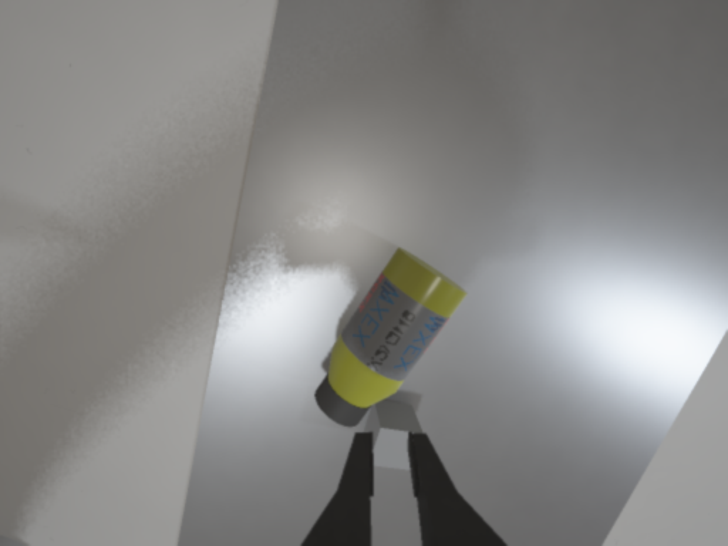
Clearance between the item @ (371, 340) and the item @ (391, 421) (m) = 0.011
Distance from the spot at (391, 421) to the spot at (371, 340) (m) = 0.068
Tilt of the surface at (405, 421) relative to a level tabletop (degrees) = 90
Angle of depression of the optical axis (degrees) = 72
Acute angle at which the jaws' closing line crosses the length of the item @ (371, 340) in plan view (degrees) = 58
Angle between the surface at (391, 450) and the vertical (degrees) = 90
